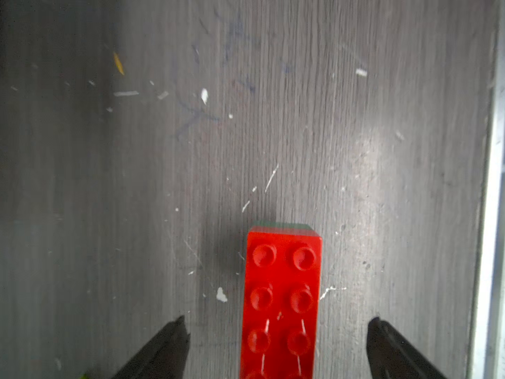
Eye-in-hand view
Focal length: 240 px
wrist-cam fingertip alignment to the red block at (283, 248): Right by 5 mm, up by 29 mm.
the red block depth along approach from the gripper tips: 16 mm.
